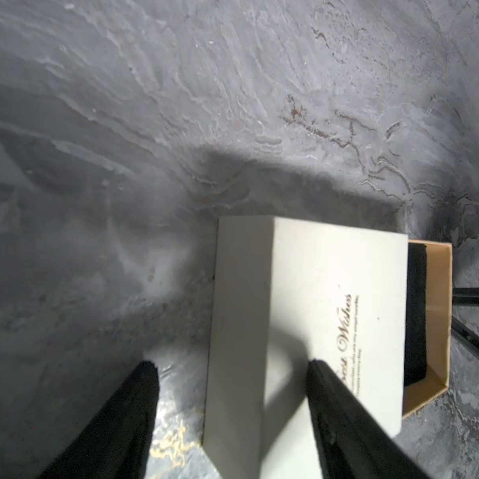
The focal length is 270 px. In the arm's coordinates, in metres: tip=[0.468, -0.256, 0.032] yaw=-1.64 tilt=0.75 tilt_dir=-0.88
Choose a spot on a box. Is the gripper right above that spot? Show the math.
Box: at (311, 282)
Where the gripper would land: (232, 378)
Error right in the image ≈ 0.024 m
Error up in the image ≈ 0.032 m
Image right, in the arm's axes = (cos(yaw), sin(yaw)) = (cos(-1.64), sin(-1.64)) = (-0.069, -0.998)
Image up, in the arm's axes = (-sin(yaw), cos(yaw)) = (0.998, -0.069)
Move = error right × image right + error up × image up = 0.024 × (-0.069, -0.998) + 0.032 × (0.998, -0.069) = (0.030, -0.026) m
New position = tip + move = (0.468, -0.256) + (0.030, -0.026) = (0.498, -0.282) m
Length of the move = √(0.030² + (-0.026)²) = 0.040 m
Lined up (within 0.02 m)? 0.040 ≥ 0.02, so no
